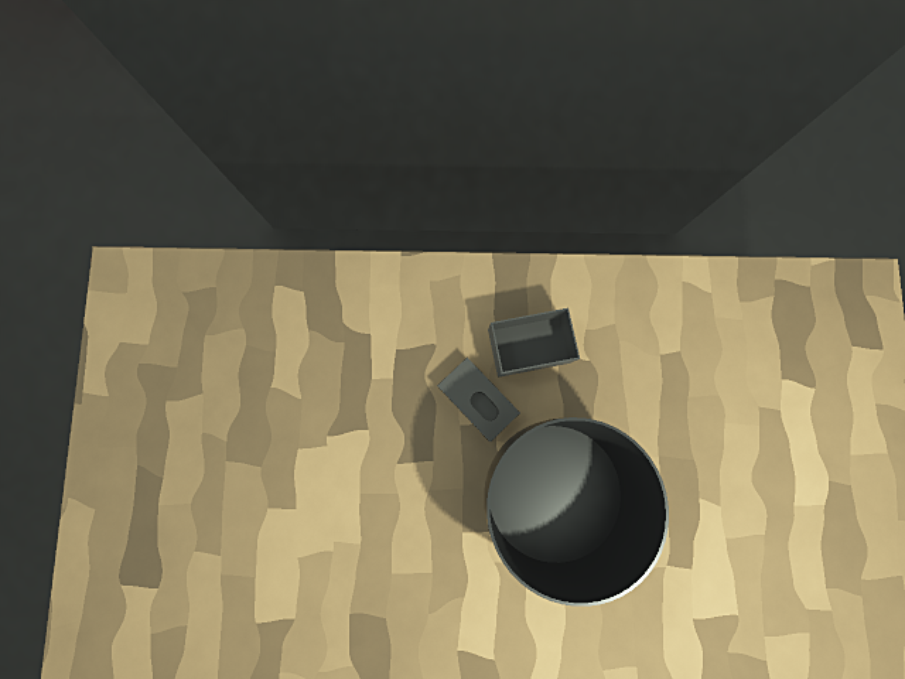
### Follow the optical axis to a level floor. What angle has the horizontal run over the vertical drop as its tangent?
9°

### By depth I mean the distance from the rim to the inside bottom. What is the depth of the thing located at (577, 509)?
12.9 centimeters

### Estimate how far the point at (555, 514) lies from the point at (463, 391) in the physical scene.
19.9 centimeters

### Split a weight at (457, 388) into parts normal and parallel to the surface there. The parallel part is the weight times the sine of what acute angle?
0°

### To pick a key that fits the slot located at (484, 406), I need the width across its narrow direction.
2.3 centimeters

